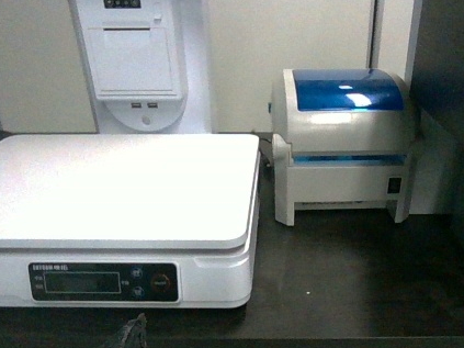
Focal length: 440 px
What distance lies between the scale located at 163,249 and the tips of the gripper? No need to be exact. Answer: Around 30 centimetres, I'd say.
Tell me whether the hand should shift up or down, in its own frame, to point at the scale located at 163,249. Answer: Move down.
